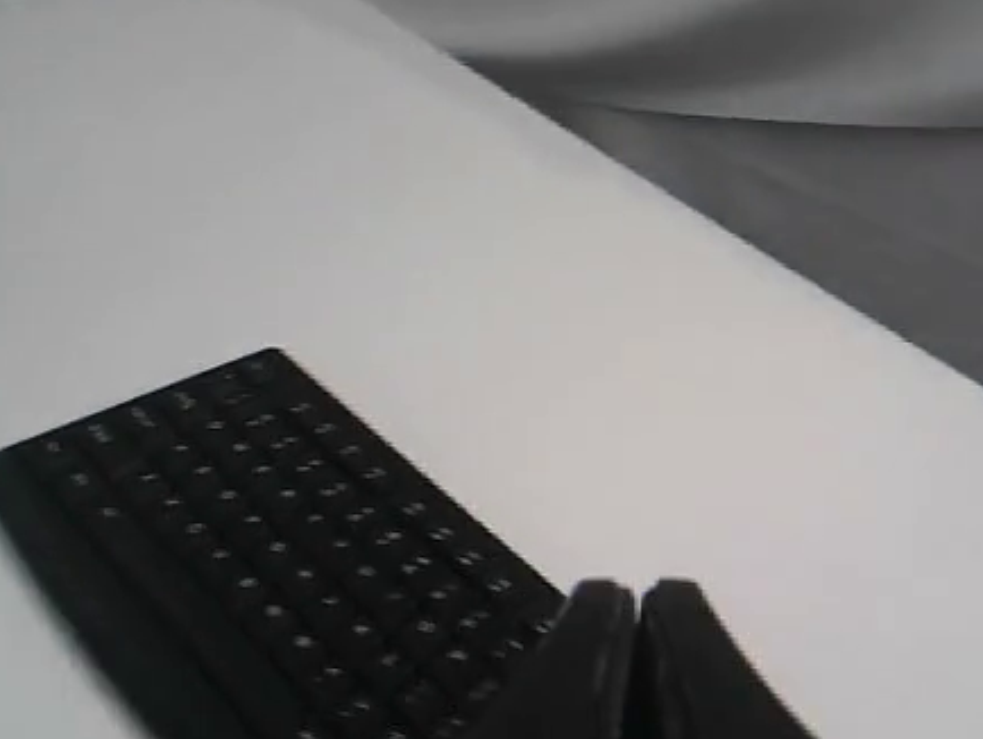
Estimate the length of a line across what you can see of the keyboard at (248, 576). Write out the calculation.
Actual size ≈ 15.3 cm
Endpoints: (122, 696), (386, 445)
Size in the image = √((386 - 122)² + (696 - 445)²) = 364 px
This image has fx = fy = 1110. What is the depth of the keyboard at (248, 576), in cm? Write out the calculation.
Distance = focal length × actual size / size in the image = 1110 × 15.3 / 364 = 46.7 cm
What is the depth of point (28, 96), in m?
0.75
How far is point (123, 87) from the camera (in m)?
0.79
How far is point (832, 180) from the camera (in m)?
1.18
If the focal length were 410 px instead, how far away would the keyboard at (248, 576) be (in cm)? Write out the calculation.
Distance = focal length × actual size / size in the image = 410 × 15.3 / 364 = 17.2 cm
